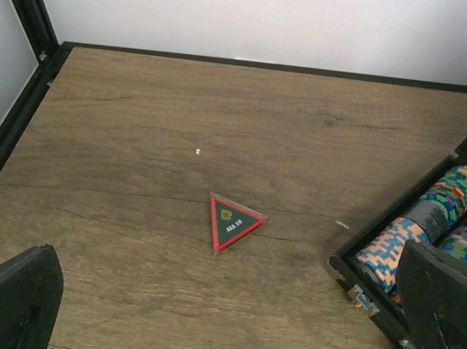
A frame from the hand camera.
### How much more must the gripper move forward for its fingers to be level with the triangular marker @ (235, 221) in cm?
23.6 centimeters

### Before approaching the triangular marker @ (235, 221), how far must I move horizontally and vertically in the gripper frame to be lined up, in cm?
0.7 centimeters to the right; 17.2 centimeters down

